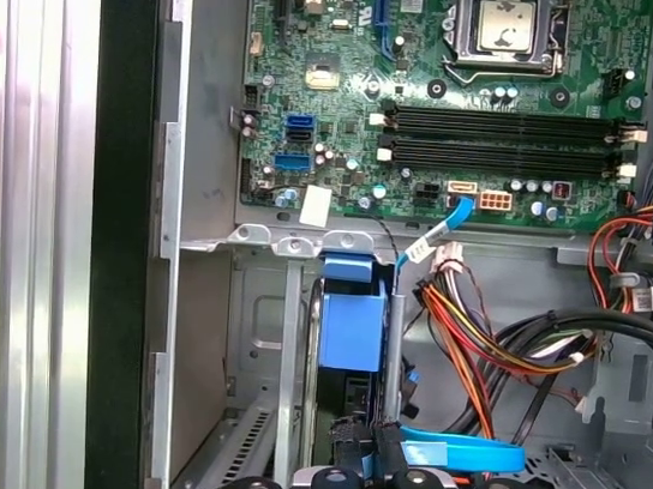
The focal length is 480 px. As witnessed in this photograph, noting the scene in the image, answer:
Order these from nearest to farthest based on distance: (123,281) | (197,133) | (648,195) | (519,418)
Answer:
(123,281) → (197,133) → (648,195) → (519,418)

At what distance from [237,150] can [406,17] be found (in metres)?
0.14

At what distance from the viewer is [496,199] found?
0.954 feet

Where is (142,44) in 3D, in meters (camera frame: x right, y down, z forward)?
(-0.058, -0.063, 0.151)

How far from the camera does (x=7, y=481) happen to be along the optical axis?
0.35 m

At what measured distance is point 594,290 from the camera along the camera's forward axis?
28.5 cm

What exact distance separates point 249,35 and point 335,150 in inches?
3.66

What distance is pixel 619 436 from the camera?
0.926ft

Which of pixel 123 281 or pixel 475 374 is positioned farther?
pixel 475 374

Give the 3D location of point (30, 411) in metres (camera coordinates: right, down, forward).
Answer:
(-0.220, 0.125, 0.348)

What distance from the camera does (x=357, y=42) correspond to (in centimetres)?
30.3

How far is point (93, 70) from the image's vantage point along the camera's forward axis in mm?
337

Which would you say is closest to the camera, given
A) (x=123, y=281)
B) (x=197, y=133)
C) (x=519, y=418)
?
(x=123, y=281)

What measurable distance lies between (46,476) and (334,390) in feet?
0.99

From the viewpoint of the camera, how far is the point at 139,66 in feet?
0.50

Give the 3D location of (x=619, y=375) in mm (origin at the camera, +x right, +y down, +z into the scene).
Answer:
(162, 73, 255)

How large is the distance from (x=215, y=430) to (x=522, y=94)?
0.28 m

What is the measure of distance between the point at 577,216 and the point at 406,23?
163 mm

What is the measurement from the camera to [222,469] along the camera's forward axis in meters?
0.23

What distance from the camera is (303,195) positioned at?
0.31m

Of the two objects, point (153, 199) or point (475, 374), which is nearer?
point (153, 199)

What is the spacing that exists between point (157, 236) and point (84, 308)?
22.7cm
